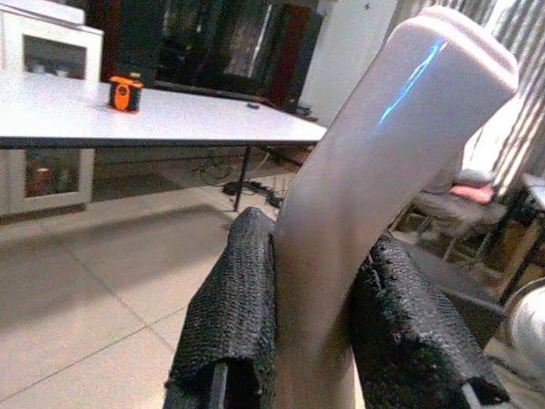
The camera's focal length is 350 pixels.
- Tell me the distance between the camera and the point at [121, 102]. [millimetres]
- Maybe 902 mm.
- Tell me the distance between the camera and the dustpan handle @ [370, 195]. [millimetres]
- Maybe 65 mm.
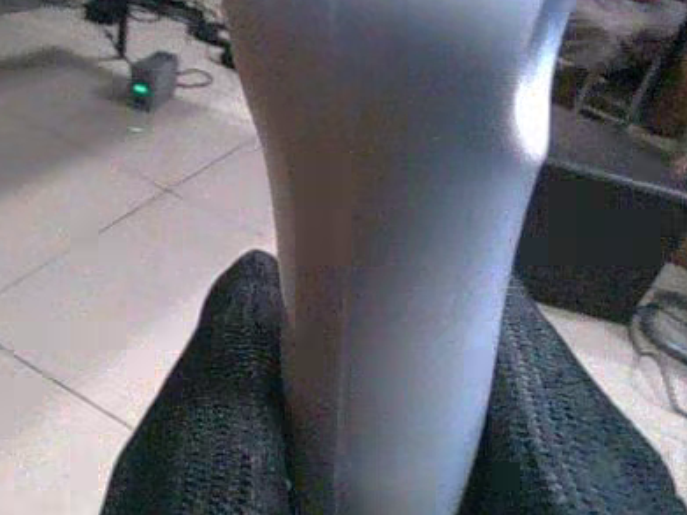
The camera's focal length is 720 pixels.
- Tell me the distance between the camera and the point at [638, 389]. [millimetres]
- Maybe 1218 mm.
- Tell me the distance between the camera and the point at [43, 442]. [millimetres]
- Maybe 850 mm.
